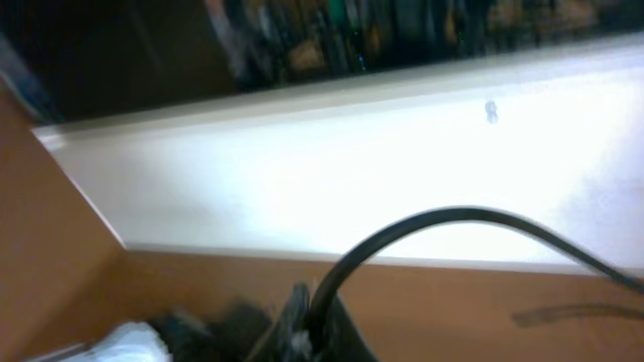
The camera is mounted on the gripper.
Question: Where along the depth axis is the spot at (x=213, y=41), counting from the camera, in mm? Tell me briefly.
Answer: The depth is 879mm.

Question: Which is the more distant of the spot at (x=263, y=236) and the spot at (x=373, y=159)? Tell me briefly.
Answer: My answer is the spot at (x=263, y=236).

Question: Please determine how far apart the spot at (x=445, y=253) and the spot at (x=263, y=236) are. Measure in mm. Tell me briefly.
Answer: Roughly 424mm.

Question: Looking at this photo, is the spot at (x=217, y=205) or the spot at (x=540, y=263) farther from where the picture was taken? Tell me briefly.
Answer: The spot at (x=217, y=205) is deeper.

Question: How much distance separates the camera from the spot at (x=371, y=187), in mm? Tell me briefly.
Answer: It's 634mm away.

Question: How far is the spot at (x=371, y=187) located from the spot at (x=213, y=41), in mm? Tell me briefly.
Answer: Estimated: 600mm.

